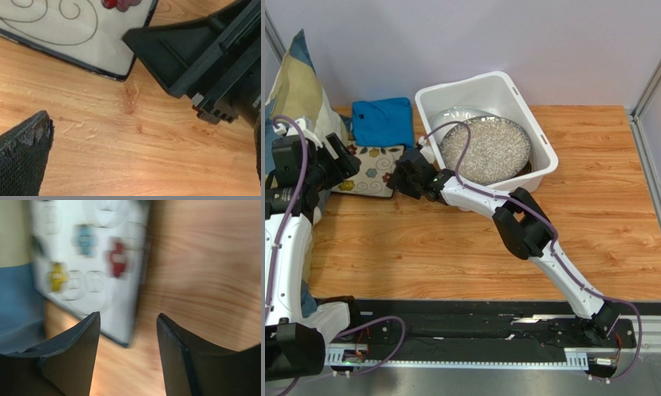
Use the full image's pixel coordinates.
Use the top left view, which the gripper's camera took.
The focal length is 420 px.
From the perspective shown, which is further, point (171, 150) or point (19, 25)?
point (171, 150)

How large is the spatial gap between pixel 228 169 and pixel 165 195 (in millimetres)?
76

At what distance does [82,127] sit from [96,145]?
2.1cm

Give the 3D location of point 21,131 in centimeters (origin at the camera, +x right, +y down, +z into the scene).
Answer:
(-3.1, 0.9, 12.3)

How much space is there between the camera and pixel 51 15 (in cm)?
37.2

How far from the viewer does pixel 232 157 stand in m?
0.45

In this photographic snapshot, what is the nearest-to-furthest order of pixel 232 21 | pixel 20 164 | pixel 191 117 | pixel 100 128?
pixel 20 164 → pixel 232 21 → pixel 100 128 → pixel 191 117

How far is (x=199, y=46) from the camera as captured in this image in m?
0.32

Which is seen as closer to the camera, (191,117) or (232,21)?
(232,21)

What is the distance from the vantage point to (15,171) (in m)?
0.12

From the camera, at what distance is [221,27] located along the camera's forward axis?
309 mm

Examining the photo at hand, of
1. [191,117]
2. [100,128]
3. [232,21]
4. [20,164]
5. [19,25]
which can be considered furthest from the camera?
[191,117]

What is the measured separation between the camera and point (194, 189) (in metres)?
0.43

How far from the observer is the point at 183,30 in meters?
0.33

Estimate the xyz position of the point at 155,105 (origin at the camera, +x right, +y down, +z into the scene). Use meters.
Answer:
(0.025, 0.007, 0.418)

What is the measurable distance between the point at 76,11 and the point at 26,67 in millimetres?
67

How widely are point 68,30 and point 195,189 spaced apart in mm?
203

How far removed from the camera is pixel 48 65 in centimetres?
38.2

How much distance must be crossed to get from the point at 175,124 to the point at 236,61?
0.437 ft

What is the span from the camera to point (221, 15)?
312 millimetres

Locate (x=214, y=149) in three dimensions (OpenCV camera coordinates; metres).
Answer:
(0.088, 0.053, 0.440)

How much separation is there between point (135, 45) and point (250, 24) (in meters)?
0.10
